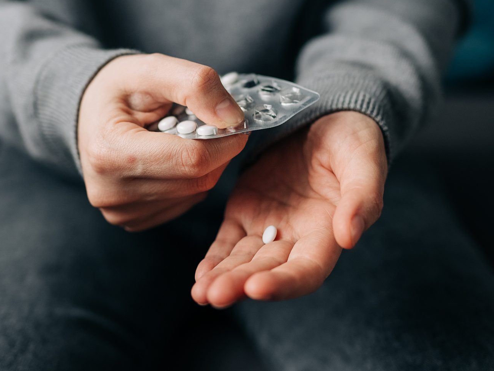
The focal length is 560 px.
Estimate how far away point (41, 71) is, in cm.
30.8
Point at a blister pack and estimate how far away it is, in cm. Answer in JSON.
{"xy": [252, 103], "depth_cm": 28.3}
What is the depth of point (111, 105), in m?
0.27
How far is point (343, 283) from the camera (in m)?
0.33
